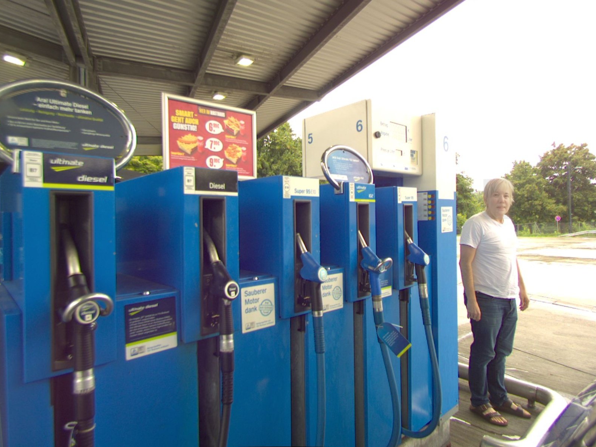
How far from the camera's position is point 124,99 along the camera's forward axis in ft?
3.44

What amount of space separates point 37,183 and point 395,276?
9.36m

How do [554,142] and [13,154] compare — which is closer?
[13,154]

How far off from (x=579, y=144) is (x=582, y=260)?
4972 cm

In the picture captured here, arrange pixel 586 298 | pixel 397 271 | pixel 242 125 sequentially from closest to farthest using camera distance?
1. pixel 242 125
2. pixel 586 298
3. pixel 397 271

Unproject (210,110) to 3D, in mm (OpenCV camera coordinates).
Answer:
(-317, -396, 1326)

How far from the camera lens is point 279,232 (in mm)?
2025

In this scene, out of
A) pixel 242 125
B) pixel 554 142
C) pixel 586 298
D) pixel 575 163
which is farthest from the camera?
pixel 554 142

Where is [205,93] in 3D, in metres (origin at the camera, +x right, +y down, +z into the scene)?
(-0.33, -0.45, 1.30)

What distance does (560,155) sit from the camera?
166 feet

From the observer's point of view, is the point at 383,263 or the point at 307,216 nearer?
the point at 307,216

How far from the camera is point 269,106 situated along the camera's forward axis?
4.95ft

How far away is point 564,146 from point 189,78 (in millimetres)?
62739

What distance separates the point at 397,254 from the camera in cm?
1665

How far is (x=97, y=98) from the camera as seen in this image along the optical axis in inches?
39.7

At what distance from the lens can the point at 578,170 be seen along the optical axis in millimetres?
48965

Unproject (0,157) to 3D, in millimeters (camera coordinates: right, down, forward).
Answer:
(-1585, -339, 1914)

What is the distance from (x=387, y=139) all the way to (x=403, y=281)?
822 cm

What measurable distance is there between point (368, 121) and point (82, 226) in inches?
53.4

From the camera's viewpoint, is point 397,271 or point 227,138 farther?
point 397,271

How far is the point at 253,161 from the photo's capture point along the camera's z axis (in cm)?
161

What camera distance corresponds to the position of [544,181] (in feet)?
163

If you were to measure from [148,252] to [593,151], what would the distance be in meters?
63.5
